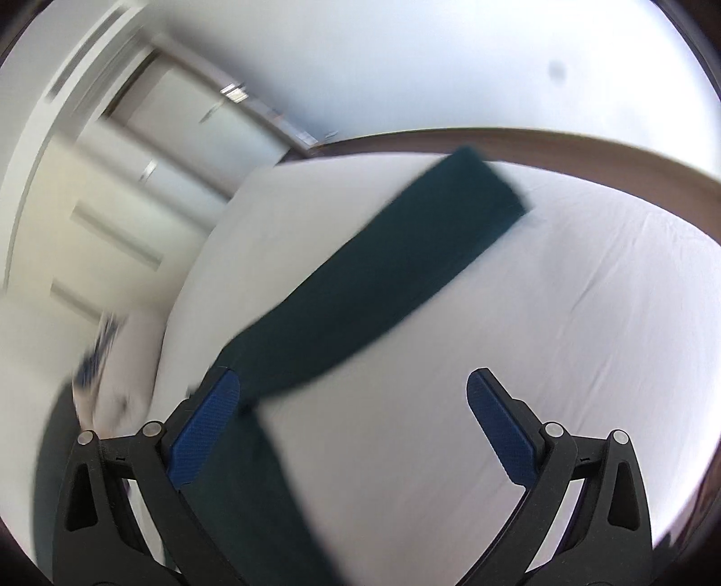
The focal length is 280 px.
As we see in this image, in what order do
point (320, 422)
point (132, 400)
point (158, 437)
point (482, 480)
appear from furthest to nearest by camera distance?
point (132, 400) > point (320, 422) > point (482, 480) > point (158, 437)

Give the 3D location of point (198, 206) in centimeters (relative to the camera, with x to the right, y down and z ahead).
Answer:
(-147.2, -85.5, 233.8)

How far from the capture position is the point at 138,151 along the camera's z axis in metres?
1.964

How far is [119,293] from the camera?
188.3 centimetres

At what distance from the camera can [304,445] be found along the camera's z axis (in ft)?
0.806

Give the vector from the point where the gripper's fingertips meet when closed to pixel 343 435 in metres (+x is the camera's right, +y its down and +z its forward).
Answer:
(-0.005, 0.089, 0.093)

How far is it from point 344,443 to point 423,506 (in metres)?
0.093

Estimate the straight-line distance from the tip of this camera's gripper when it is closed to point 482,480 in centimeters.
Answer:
11.8

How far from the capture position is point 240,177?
9.314 feet

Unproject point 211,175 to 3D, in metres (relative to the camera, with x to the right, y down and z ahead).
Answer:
(-1.567, -1.350, 2.661)

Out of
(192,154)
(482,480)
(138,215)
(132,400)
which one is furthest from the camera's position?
(192,154)

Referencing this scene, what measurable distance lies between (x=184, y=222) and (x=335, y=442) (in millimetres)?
2505

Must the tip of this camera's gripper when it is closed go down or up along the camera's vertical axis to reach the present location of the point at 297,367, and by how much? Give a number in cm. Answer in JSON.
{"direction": "down", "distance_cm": 5.1}

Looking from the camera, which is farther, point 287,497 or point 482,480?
point 287,497

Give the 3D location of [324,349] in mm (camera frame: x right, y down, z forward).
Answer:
(-27, 61, 298)

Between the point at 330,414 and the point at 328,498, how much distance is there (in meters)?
0.083

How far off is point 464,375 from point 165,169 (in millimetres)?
3052

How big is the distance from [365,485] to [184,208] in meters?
2.782

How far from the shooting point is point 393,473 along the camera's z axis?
17.3 cm

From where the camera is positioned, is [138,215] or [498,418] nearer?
[498,418]

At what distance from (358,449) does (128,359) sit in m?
1.495

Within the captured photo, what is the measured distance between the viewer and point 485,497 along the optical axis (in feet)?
0.396

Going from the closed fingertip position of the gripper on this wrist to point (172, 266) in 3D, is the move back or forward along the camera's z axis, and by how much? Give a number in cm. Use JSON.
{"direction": "forward", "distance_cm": 196.8}

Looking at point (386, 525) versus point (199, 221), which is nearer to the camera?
point (386, 525)

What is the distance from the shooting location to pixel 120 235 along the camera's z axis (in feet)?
5.751

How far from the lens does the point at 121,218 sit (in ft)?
5.627

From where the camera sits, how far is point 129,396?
0.973 meters
